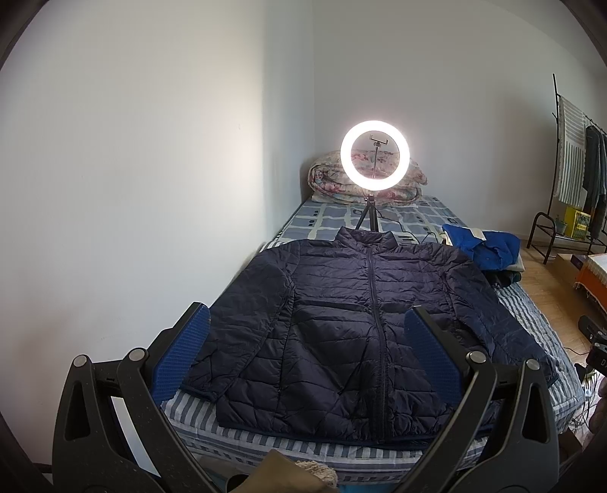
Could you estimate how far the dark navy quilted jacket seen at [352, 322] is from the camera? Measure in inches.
18.7 in
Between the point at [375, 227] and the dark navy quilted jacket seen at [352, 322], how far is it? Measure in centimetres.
52.7 cm
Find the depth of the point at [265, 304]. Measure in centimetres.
55.4 cm
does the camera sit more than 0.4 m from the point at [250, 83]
Yep
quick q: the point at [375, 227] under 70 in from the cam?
Yep
